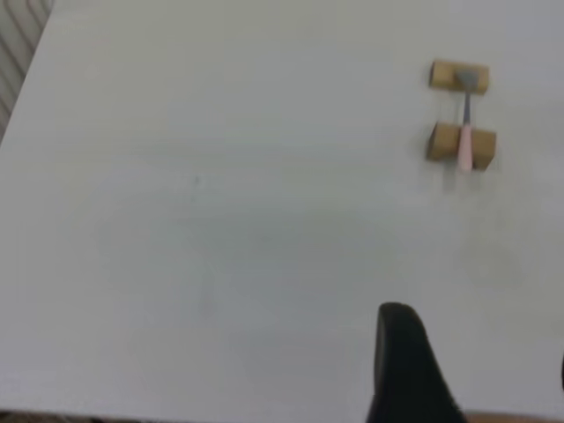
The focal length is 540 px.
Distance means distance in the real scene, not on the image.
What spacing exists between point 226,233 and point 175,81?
7.67 inches

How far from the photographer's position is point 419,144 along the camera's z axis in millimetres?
553

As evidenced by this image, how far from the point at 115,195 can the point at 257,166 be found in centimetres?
14.2

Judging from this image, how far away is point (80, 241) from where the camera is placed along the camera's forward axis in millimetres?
509

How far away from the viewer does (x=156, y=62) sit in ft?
1.992

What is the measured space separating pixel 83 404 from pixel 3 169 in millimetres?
253

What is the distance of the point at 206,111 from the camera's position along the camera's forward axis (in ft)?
1.886

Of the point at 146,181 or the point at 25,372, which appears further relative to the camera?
the point at 146,181

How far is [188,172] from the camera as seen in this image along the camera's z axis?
54.1 cm

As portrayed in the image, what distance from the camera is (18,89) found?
1.994 feet

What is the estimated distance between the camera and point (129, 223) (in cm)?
51.6

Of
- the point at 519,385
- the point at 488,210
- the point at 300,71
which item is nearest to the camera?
the point at 519,385

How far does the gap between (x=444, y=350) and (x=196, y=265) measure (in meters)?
0.230

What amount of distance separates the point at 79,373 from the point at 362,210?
0.289 meters

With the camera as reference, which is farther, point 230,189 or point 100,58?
point 100,58

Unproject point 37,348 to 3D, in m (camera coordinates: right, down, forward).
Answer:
(-0.214, 0.112, 0.465)

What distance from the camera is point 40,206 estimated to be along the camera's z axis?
1.728 feet

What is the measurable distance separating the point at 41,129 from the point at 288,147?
0.848 ft

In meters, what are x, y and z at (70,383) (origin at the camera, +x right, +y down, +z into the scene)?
(-0.180, 0.138, 0.453)

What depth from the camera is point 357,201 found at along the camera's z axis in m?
0.524

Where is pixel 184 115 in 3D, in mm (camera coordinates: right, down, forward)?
(-109, -108, 573)

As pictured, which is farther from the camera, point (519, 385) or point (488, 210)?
point (488, 210)

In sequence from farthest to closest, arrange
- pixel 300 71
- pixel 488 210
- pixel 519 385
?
pixel 300 71 → pixel 488 210 → pixel 519 385
